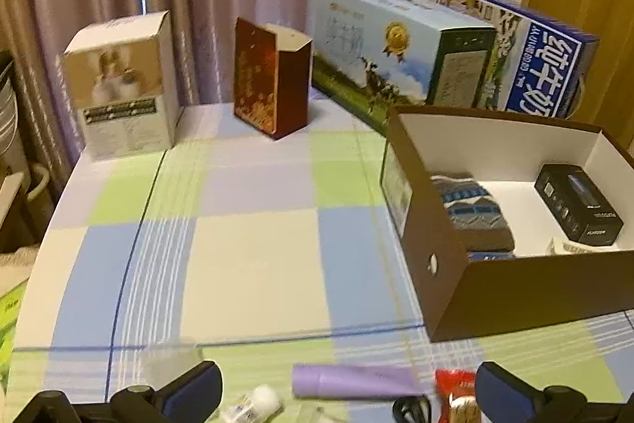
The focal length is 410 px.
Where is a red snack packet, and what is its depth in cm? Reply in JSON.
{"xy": [460, 416], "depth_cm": 31.3}
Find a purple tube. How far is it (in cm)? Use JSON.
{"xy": [355, 382], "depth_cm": 33.4}
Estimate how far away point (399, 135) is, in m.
0.428
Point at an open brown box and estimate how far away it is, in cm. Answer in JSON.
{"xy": [551, 298], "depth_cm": 36.3}
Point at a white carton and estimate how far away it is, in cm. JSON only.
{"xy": [122, 87], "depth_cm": 44.7}
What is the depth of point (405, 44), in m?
0.484
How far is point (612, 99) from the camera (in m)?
0.775
